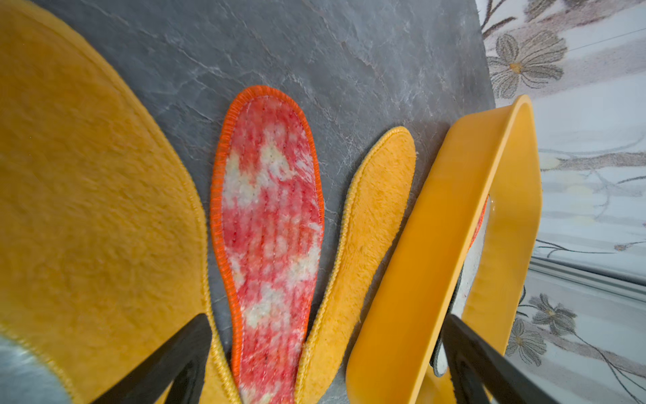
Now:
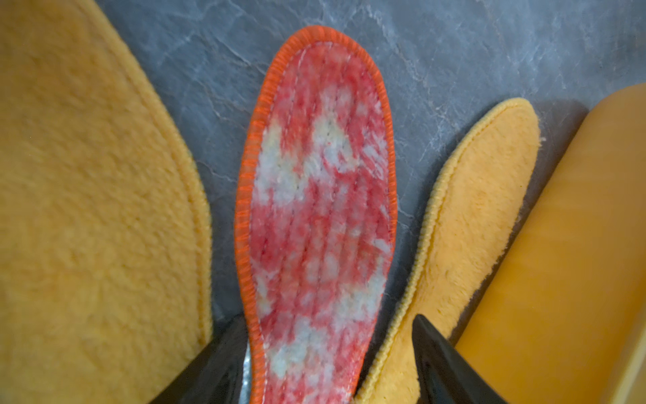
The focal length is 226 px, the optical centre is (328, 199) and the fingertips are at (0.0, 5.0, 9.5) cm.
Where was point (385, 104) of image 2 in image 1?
[308, 132]
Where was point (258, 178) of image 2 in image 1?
[225, 191]
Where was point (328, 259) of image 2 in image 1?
[279, 241]
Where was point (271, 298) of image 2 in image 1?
[243, 272]
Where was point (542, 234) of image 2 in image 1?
[422, 216]
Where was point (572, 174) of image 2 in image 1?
[439, 174]
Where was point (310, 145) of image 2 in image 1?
[259, 165]
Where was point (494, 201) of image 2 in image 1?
[389, 196]
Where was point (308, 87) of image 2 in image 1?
[254, 127]
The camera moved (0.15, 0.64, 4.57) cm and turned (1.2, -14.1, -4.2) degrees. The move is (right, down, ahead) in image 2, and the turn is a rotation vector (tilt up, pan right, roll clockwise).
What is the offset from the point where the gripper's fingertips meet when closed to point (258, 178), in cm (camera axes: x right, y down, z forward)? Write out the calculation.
Same point in image 1: (225, 191)
Lens distortion: small
Corrected for the turn = (225, 191) rotated by (-1.2, 14.1, 4.2) degrees = (287, 191)
Shift in x = 287 - 258 = 29 px
Pixels from centre = 287 - 328 = -41 px
Depth = (focal length × move right - pixels from centre × move ahead) / shift = (226 × 0.15 - (-41) × 4.57) / 29 = (33.9 - (-187.37)) / 29 = 221.27 / 29 = 7.6 cm
Right of the camera = (x - centre x) × depth / focal length = (258 - 328) × 7.6 / 226 = -2.4 cm
Down from the camera = (y - centre y) × depth / focal length = (178 - 199) × 7.6 / 226 = -0.7 cm
Offset = (right, down, depth) - fingertips = (-2.4, -0.7, 7.6) - (0.0, 5.0, 9.5) = (-2.4, -5.7, -1.9) cm
Would closing now pinch that exact spot? no
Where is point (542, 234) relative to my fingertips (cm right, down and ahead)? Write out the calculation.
Same point in image 1: (422, 216)
Lens distortion: small
Corrected for the turn = (422, 216) rotated by (-1.2, 14.1, 4.2) degrees = (495, 234)
Shift in x = 495 - 542 = -47 px
Pixels from centre = 495 - 328 = 167 px
Depth = (focal length × move right - pixels from centre × move ahead) / shift = (226 × 0.15 - 167 × 4.57) / (-47) = (33.9 - 763.19) / (-47) = -729.29 / (-47) = 15.5 cm
Right of the camera = (x - centre x) × depth / focal length = (542 - 328) × 15.5 / 226 = 14.7 cm
Down from the camera = (y - centre y) × depth / focal length = (234 - 199) × 15.5 / 226 = 2.4 cm
Offset = (right, down, depth) - fingertips = (14.7, 2.4, 15.5) - (0.0, 5.0, 9.5) = (14.7, -2.6, 6.0) cm
Would closing now pinch that exact spot? no
